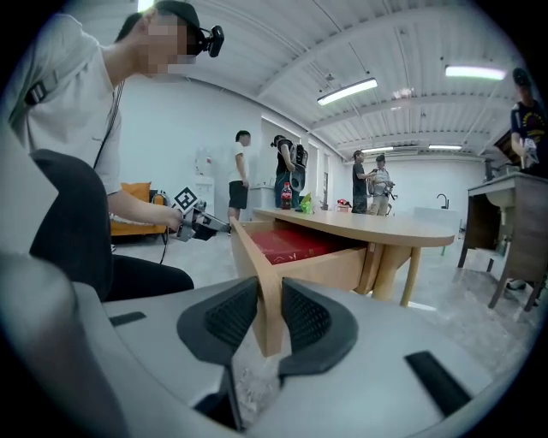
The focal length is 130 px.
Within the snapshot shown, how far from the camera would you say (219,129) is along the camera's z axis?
203.3 centimetres

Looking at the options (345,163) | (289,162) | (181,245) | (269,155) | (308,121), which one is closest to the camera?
(181,245)

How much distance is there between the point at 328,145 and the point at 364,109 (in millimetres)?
1965

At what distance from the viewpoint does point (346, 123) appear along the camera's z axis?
10.022 ft

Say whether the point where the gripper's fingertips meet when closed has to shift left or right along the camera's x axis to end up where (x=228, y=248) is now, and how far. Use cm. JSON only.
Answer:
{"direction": "left", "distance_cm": 45.8}

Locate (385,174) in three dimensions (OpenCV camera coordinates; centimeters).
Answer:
(234.8, -82.4, 210.6)

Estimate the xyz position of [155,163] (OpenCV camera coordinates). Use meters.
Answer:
(-1.740, -0.764, 1.477)

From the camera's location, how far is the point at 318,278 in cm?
14.3

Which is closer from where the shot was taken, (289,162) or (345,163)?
(289,162)

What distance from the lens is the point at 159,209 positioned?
1.017 feet

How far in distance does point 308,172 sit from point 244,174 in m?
2.906

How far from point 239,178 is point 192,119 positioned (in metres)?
1.435

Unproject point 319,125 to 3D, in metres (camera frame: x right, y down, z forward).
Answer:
(1.379, -2.579, 3.175)

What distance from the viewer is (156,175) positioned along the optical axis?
4.953ft

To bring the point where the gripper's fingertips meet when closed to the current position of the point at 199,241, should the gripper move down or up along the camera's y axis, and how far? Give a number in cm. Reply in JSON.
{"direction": "down", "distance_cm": 27.9}

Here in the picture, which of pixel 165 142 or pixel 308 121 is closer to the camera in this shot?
pixel 165 142

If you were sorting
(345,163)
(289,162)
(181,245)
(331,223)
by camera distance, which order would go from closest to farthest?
(331,223)
(181,245)
(289,162)
(345,163)

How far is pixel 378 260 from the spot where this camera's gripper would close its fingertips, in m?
0.219

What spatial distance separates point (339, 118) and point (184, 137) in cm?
356.8

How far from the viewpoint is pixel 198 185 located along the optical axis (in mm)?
1672

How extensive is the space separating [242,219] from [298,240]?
7.543 feet

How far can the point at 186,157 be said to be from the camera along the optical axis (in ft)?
5.780

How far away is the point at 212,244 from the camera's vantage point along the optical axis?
143.3 cm

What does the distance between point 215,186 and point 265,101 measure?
221.8cm

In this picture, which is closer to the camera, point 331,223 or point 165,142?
point 331,223

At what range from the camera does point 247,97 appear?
2.275 metres

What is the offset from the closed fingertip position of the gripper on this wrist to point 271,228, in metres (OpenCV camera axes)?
(0.004, 0.000, 0.380)
